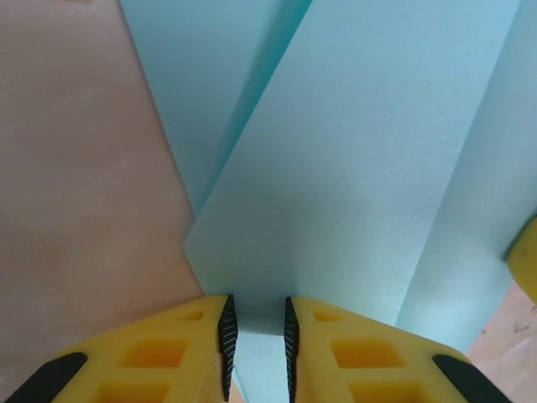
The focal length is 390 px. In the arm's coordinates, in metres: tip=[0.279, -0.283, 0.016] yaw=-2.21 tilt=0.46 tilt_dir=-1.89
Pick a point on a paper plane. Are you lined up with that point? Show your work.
Paper plane: pixel (361, 150)
Spot straight below the gripper: (258, 311)
Error right in the image ≈ 0.024 m
Error up in the image ≈ 0.039 m
Image right, in the arm's axes = (cos(yaw), sin(yaw)) = (cos(-2.21), sin(-2.21)) = (-0.597, -0.803)
Image up, in the arm's axes = (-sin(yaw), cos(yaw)) = (0.803, -0.597)
Move = error right × image right + error up × image up = 0.024 × (-0.597, -0.803) + 0.039 × (0.803, -0.597) = (0.017, -0.043) m
New position = tip + move = (0.279, -0.283) + (0.017, -0.043) = (0.296, -0.326) m
Distance to move = √(0.017² + (-0.043)²) = 0.046 m
Lined up (within 0.02 m)? 0.046 ≥ 0.02, so no
